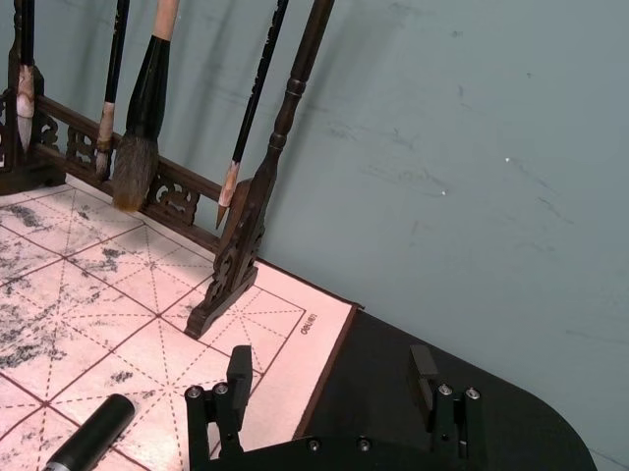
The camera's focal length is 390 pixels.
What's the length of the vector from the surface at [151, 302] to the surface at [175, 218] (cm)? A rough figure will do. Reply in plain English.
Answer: distance from the surface at [151, 302] to the surface at [175, 218] is roughly 7 cm
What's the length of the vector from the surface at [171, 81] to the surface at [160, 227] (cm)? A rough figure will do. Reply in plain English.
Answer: distance from the surface at [171, 81] to the surface at [160, 227] is roughly 16 cm
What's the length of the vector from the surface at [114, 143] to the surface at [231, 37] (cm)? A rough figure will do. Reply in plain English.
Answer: distance from the surface at [114, 143] to the surface at [231, 37] is roughly 15 cm
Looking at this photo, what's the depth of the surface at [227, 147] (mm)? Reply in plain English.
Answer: Seen from the camera, the surface at [227, 147] lies at a depth of 417 mm.
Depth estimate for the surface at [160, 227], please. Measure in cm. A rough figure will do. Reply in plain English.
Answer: Seen from the camera, the surface at [160, 227] lies at a depth of 42 cm.
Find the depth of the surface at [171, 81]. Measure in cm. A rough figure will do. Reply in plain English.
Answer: In camera coordinates, the surface at [171, 81] has a depth of 41 cm.
